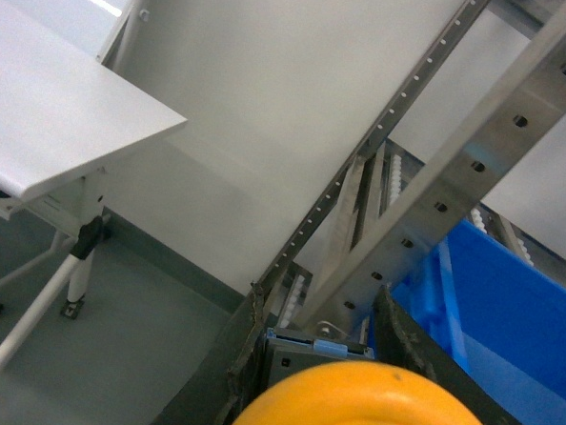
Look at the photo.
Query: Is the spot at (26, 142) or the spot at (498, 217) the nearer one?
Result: The spot at (26, 142)
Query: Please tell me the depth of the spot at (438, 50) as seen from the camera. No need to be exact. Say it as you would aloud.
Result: Eighty-six centimetres
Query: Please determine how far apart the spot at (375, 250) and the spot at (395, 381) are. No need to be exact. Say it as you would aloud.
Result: Thirty-six centimetres
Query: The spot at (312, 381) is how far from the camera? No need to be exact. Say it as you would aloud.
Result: Six centimetres
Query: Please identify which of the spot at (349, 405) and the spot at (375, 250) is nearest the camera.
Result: The spot at (349, 405)
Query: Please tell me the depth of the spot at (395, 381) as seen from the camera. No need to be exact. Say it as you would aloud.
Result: Seven centimetres
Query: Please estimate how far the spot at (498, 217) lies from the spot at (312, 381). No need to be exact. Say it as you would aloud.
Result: One hundred twenty-five centimetres
